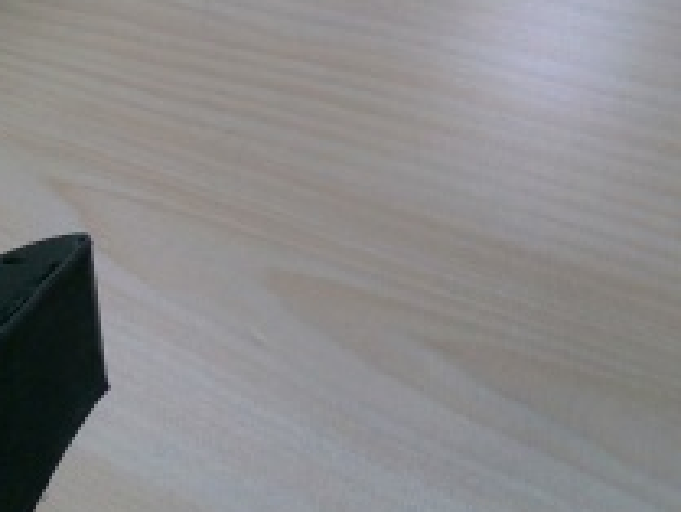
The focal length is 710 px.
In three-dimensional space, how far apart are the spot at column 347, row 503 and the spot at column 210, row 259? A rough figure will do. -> 8 centimetres
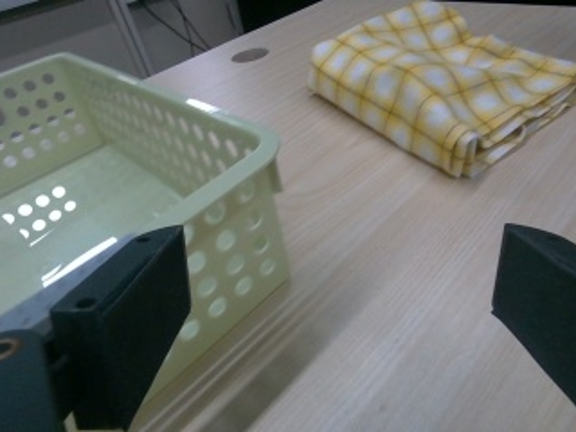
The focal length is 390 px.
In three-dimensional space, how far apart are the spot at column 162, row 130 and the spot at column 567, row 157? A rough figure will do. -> 25 centimetres
